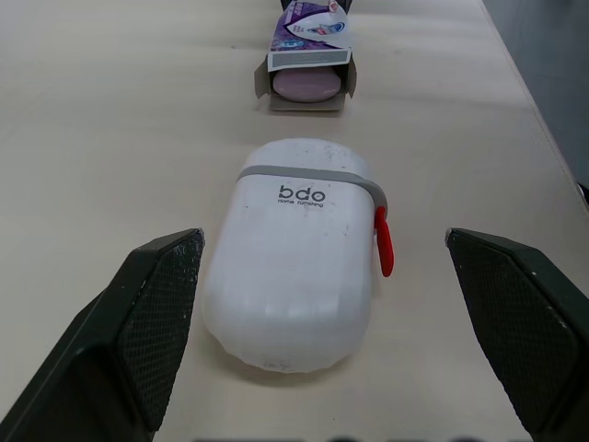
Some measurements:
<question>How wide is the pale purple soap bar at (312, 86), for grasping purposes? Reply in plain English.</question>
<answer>The estimated width of the pale purple soap bar at (312, 86) is 2 cm.</answer>
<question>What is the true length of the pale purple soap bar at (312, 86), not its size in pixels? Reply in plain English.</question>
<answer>Judging from the image, the pale purple soap bar at (312, 86) is about 5 cm long.</answer>
